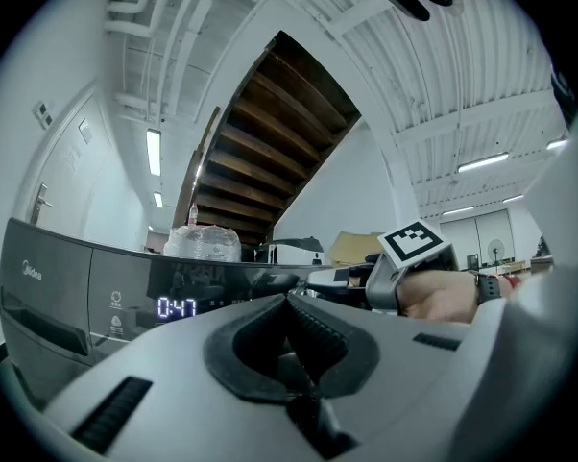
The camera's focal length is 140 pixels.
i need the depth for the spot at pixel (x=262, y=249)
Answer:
~1.473 meters
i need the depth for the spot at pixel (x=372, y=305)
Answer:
~0.134 meters
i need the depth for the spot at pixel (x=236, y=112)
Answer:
~1.007 meters
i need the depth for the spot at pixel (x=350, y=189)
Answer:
~1.475 meters
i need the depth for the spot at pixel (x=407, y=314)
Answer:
~0.106 meters
